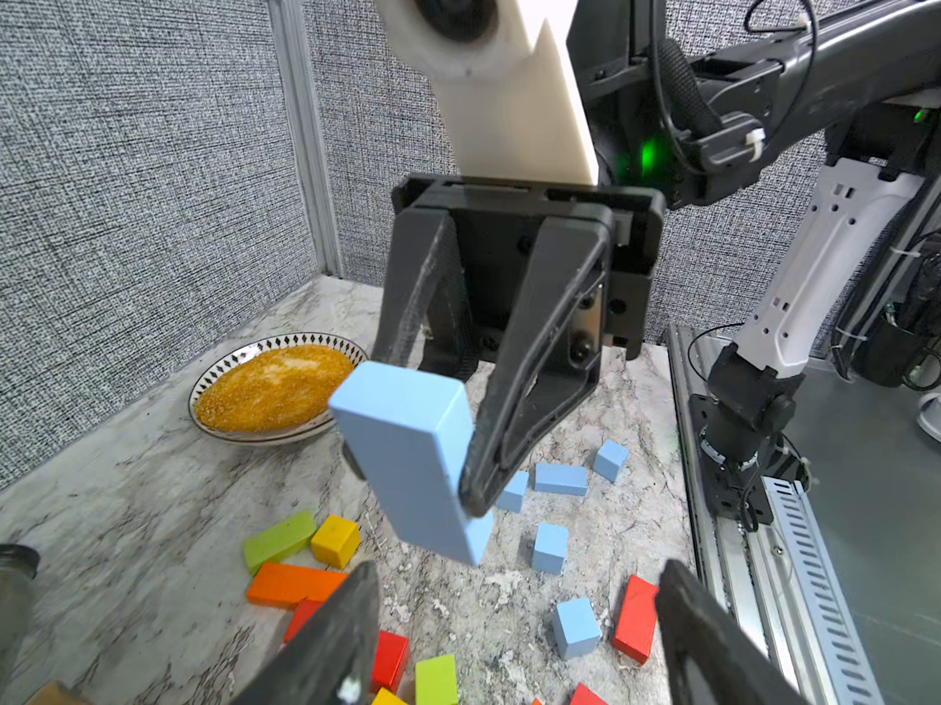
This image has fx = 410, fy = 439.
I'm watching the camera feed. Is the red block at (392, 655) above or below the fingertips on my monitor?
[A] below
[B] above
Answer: [A] below
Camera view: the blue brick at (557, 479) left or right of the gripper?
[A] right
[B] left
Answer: [A] right
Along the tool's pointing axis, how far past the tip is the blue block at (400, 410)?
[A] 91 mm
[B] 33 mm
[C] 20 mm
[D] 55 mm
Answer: [C] 20 mm
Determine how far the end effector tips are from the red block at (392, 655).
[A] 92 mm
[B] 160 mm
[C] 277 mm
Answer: [C] 277 mm
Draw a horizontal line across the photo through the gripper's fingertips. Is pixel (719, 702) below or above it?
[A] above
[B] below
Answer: [B] below
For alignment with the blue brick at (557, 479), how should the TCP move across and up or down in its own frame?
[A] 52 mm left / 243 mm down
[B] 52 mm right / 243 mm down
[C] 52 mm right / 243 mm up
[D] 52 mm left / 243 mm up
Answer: [B] 52 mm right / 243 mm down
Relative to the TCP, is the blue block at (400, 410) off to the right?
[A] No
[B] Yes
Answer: [A] No
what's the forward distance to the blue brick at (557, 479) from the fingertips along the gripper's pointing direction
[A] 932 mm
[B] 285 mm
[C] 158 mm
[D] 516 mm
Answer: [B] 285 mm
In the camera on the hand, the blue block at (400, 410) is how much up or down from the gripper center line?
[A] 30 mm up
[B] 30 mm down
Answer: [A] 30 mm up
